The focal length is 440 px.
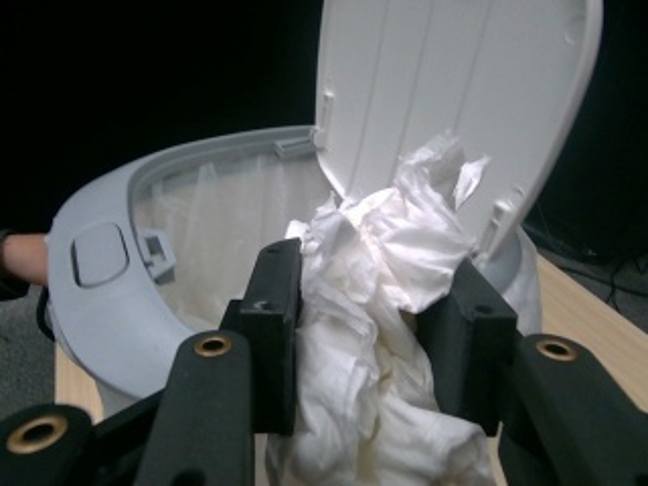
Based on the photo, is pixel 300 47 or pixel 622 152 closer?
pixel 300 47

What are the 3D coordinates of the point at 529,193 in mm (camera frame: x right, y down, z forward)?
(77, -19, 166)

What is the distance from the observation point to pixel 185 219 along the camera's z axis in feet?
0.901

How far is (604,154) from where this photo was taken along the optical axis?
1436 millimetres

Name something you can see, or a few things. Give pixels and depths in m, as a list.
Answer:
- crumpled white tissue (381, 304): 0.088 m

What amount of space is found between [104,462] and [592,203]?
1.766 m

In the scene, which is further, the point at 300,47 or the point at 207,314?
the point at 300,47

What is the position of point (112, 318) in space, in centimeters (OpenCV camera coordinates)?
(-7.6, 2.7, 15.6)

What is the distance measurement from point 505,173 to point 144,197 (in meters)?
0.189

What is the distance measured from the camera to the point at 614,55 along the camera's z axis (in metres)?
1.298

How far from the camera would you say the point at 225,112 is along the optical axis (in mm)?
1021

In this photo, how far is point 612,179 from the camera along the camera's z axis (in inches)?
57.15

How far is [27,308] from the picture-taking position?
1.391 m

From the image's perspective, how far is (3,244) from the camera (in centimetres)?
42.5

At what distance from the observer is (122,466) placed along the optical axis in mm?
61

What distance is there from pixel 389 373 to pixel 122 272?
0.126m

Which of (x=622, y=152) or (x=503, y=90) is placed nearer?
(x=503, y=90)

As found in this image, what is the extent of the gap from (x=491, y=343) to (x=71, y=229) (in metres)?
0.194
